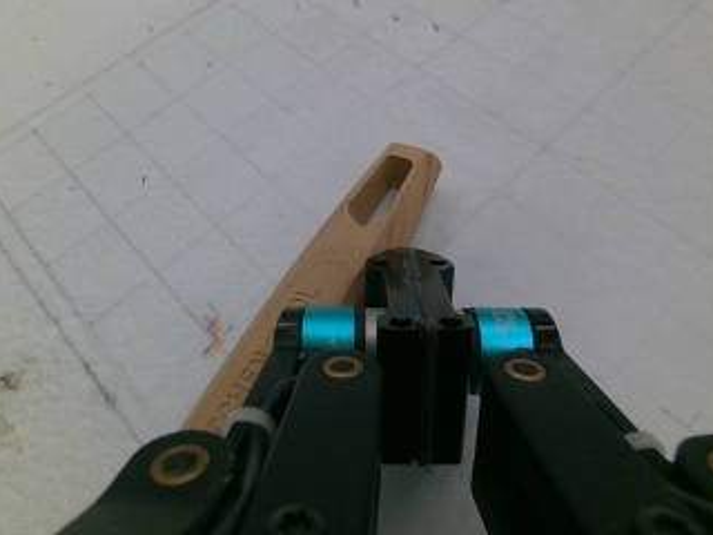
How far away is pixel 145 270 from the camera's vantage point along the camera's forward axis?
4.88 inches

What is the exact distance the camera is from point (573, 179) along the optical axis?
0.127m

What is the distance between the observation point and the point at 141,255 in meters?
0.126

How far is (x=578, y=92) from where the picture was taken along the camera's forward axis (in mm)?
141

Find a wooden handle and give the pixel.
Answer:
(355, 239)

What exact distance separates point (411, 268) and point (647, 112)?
0.097 m

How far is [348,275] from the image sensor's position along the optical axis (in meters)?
0.090

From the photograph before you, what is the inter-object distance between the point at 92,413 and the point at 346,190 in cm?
8.1

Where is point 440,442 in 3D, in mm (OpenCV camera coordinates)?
(13, 28, 76)

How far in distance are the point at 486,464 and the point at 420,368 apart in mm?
17

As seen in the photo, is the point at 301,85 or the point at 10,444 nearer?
the point at 10,444

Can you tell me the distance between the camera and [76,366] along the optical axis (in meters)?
0.114

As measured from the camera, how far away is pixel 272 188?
13.3cm

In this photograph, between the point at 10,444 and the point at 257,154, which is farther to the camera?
the point at 257,154

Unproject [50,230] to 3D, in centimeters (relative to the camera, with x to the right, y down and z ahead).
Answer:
(-8.4, -1.0, 13.2)

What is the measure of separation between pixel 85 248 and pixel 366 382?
0.099 meters

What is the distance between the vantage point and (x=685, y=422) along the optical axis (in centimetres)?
9.8

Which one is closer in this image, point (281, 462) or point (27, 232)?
point (281, 462)
